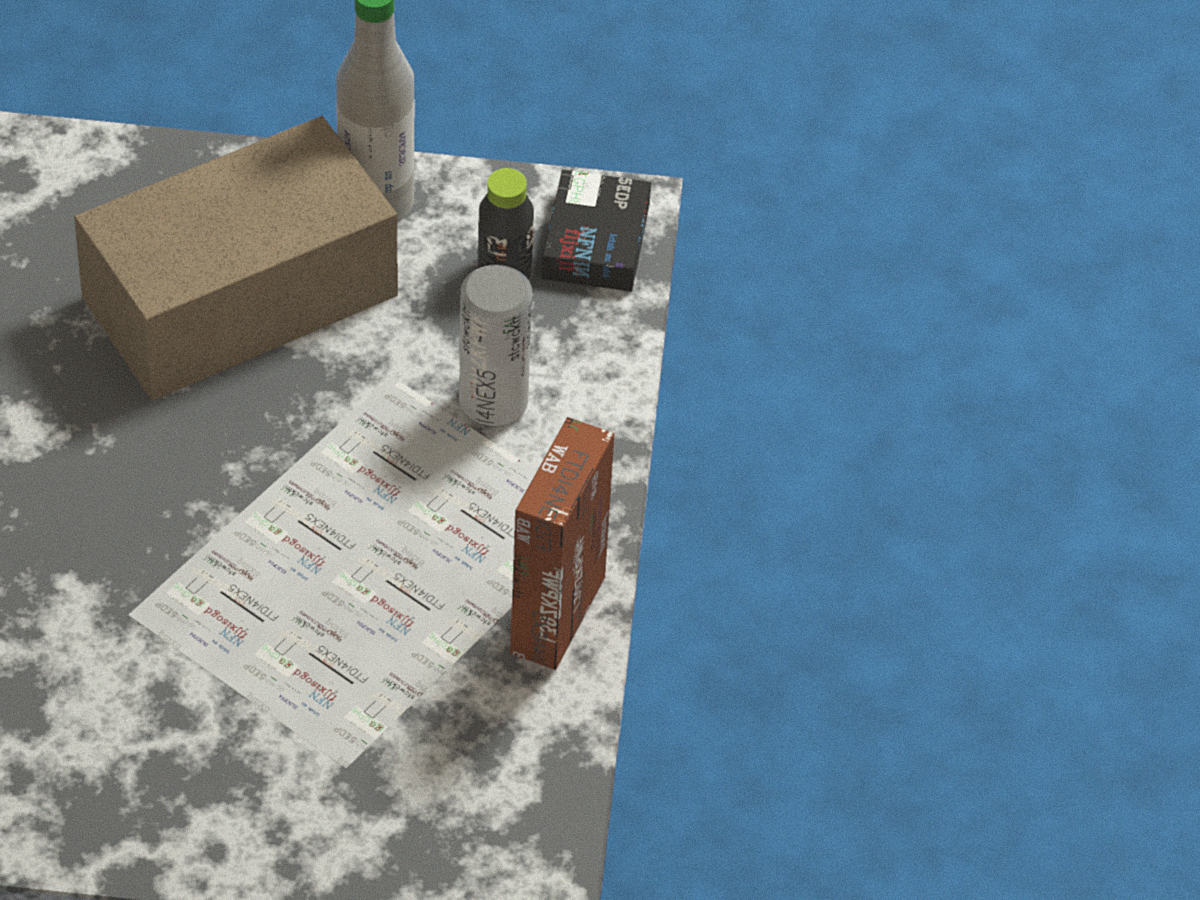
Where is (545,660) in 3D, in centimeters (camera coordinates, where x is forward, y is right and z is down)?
(292.8, -4.0, 15.3)

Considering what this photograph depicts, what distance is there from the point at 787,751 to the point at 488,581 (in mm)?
1019

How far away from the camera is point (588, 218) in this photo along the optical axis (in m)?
3.17

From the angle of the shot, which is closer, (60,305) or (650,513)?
(60,305)

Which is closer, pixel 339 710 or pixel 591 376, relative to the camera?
pixel 339 710

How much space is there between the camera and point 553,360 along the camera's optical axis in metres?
3.12

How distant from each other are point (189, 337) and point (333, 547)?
0.654 feet

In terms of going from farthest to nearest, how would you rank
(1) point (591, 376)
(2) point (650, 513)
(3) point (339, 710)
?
(2) point (650, 513) > (1) point (591, 376) > (3) point (339, 710)

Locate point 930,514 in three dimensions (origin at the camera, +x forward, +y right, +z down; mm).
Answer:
(4134, 339, 66)

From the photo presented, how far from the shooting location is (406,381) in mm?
3097

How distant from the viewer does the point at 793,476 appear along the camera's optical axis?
415.8cm

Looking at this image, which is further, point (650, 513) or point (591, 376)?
point (650, 513)

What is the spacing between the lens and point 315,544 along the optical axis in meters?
3.00

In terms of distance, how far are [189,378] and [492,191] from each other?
10.72 inches

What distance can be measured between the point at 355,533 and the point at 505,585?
0.12 meters

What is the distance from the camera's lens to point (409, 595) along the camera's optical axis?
9.743 feet

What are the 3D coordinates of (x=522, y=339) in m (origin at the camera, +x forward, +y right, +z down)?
(3.001, -0.058, -0.082)

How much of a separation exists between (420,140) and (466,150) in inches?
2.07

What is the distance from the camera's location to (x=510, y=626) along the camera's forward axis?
2956mm

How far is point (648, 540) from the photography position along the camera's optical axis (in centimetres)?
409.9

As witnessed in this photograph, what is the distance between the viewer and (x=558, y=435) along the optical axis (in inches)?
112.14

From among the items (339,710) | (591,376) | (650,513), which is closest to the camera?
(339,710)

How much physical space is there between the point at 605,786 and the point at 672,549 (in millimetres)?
1232
